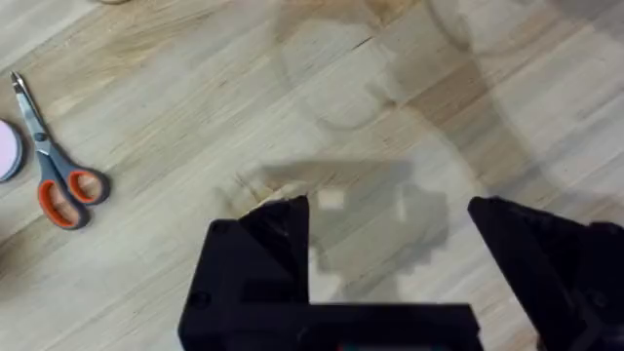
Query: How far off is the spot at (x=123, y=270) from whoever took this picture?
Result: ~42.5 cm
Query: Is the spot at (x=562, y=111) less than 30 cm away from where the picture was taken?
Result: no
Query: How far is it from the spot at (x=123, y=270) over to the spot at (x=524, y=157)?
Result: ~49.4 cm
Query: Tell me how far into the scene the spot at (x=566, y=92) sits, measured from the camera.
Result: ~42.0 cm
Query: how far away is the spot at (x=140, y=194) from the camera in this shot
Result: ~43.0 cm
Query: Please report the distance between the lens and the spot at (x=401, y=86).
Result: ~42.7 cm
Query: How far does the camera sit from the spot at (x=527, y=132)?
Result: ~41.9 cm
